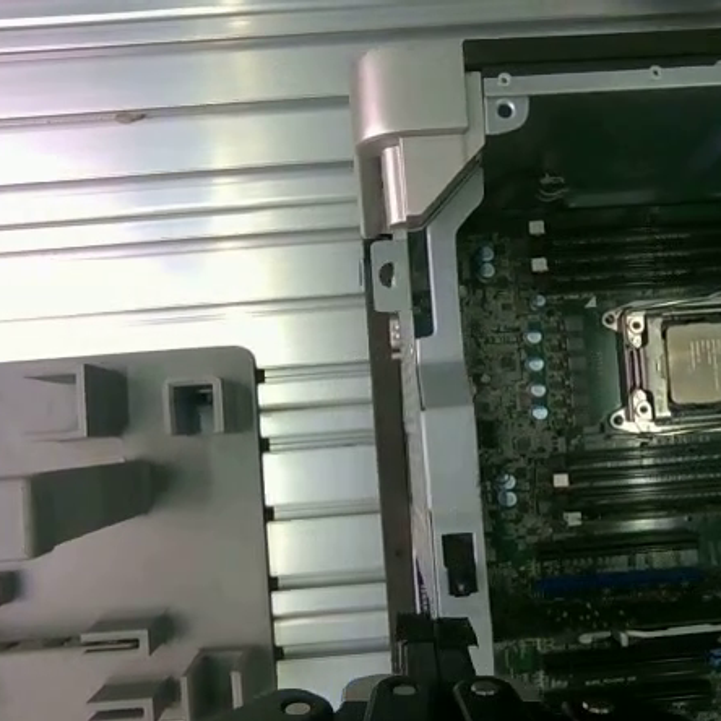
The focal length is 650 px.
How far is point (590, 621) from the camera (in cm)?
29.5
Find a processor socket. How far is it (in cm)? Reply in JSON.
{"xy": [695, 353], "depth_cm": 35.0}
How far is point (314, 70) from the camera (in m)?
0.38
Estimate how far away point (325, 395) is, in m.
0.37
